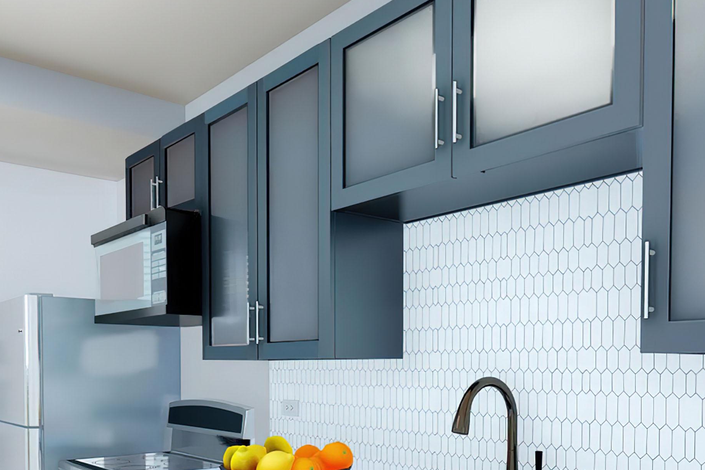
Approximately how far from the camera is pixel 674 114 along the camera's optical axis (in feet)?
4.16

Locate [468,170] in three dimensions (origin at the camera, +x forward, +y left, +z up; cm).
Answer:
(167, -27, 15)

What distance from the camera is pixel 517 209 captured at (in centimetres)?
199

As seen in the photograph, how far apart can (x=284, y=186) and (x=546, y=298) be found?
98 cm

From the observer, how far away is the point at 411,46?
190 cm

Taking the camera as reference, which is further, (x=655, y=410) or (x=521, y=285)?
(x=521, y=285)

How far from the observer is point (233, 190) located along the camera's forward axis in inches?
107

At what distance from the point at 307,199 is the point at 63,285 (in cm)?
258

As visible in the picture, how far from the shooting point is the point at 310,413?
276cm

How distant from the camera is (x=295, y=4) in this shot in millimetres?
2752

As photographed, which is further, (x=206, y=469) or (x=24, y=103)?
(x=24, y=103)

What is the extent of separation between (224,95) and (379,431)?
1.92m

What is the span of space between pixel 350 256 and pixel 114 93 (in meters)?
1.96

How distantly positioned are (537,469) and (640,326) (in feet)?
1.81

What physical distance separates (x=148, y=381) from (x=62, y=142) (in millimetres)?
1316

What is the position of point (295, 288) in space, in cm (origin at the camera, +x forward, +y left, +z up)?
(233, 19, -17)

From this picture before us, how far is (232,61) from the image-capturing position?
3298 millimetres

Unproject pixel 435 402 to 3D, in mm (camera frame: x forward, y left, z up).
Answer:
(2202, -259, -521)

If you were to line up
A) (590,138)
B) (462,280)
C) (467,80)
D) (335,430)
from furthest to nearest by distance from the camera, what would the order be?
(335,430) > (462,280) > (467,80) > (590,138)

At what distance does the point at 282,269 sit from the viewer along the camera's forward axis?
7.86 ft

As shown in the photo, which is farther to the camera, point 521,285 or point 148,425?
point 148,425

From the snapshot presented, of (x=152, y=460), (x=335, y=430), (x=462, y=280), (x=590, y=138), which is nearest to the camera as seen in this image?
(x=590, y=138)

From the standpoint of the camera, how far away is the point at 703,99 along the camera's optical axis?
1231 millimetres
